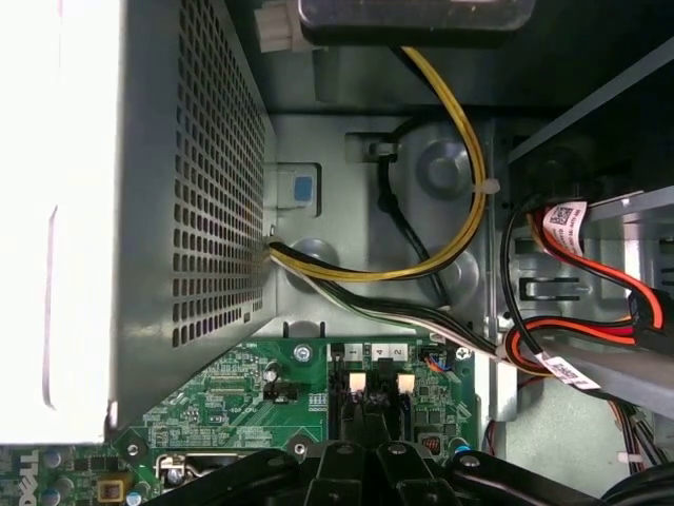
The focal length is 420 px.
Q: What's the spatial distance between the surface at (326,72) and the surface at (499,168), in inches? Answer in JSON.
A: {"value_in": 3.8}
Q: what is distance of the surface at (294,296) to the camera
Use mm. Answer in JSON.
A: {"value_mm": 200}
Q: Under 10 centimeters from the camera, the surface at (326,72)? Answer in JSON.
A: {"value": false}
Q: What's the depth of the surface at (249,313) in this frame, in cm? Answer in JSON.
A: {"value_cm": 13.3}
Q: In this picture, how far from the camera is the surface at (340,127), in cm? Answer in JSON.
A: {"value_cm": 20.6}
